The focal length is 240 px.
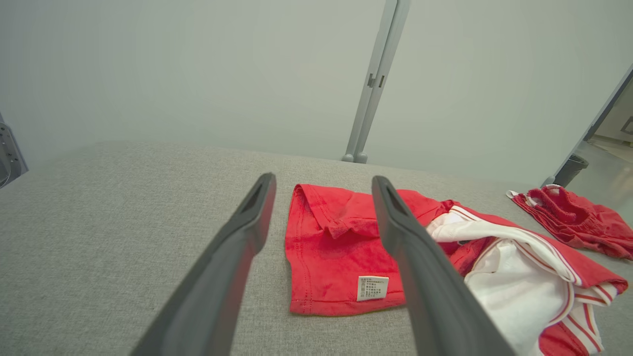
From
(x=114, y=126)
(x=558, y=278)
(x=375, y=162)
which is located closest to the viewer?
(x=558, y=278)

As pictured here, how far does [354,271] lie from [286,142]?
532 mm

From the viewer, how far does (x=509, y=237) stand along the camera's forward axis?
22.5 cm

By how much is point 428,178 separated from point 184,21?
62.2 cm

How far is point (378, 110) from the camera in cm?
72.9

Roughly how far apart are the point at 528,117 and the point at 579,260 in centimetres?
82.7

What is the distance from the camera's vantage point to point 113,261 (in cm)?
20.7

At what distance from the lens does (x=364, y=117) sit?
2.389ft

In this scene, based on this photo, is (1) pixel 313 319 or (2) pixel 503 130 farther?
(2) pixel 503 130

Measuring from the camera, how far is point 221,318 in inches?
2.28

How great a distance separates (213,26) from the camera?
543 millimetres

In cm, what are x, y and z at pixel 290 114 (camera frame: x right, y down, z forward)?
(-7.0, -15.8, 68.0)

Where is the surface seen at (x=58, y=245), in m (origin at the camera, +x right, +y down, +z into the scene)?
(-0.235, 0.069, 0.209)

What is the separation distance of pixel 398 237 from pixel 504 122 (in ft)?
3.262

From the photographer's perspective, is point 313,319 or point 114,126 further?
point 114,126

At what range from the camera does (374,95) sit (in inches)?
27.52

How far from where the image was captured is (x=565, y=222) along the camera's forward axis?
380mm

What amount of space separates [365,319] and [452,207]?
195 mm

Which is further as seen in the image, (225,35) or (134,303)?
(225,35)

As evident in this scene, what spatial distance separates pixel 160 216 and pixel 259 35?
19.06 inches

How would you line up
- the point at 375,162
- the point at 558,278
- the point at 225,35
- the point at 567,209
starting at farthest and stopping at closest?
1. the point at 375,162
2. the point at 225,35
3. the point at 567,209
4. the point at 558,278

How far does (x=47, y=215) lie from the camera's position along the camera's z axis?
0.235 m

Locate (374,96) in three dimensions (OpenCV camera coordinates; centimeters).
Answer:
(17.1, -21.7, 70.1)
